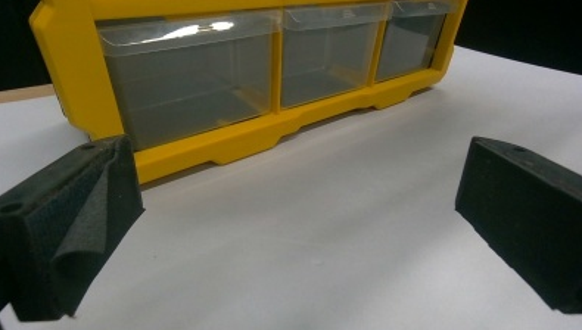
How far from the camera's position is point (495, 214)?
7.7 centimetres

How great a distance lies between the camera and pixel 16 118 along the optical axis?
292mm

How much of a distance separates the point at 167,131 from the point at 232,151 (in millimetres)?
50

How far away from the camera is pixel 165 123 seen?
21.2 centimetres

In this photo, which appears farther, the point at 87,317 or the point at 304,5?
the point at 304,5

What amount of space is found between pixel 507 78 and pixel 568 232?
0.491 metres

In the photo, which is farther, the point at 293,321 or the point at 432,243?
the point at 432,243

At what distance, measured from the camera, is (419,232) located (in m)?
0.203

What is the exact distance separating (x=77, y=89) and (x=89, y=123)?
1.9cm

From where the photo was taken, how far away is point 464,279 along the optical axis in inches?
6.87

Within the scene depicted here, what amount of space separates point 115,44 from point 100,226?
5.05 inches

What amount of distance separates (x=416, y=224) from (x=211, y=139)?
0.153 metres

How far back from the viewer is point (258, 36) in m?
0.222

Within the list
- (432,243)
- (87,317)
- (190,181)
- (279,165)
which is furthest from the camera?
(279,165)

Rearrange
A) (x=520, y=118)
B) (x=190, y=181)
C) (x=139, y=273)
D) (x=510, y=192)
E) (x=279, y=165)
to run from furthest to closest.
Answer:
1. (x=520, y=118)
2. (x=279, y=165)
3. (x=190, y=181)
4. (x=139, y=273)
5. (x=510, y=192)

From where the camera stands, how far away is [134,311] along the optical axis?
0.483 ft

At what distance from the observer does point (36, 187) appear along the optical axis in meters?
0.060

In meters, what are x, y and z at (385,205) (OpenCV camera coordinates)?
(0.065, 0.028, 0.222)

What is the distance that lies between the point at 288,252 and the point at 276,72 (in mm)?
137

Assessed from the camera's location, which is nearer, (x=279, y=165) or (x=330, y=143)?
(x=279, y=165)

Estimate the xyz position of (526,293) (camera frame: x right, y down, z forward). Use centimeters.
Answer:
(12.4, 6.8, 17.0)

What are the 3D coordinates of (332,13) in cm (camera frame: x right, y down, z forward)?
(3.1, -11.5, 24.5)

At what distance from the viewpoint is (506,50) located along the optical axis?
617 mm
